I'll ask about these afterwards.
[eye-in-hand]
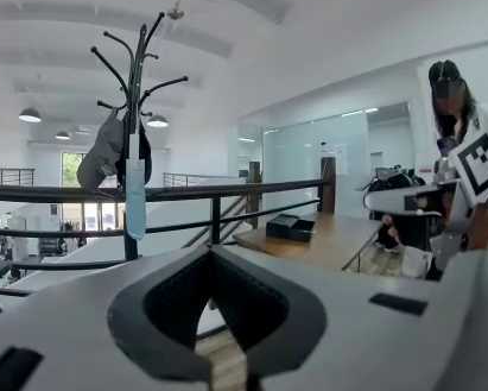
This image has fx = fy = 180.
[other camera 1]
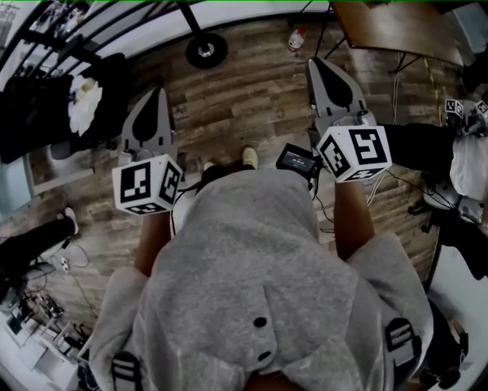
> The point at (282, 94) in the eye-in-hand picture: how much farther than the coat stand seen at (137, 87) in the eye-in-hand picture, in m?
Roughly 1.97 metres.
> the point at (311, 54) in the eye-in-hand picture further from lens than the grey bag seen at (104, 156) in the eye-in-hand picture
Yes.
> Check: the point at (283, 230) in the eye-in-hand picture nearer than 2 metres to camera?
Yes.
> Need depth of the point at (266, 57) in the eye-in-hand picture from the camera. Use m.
Roughly 2.53 metres.
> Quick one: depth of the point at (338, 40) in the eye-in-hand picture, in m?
Roughly 1.64 metres.
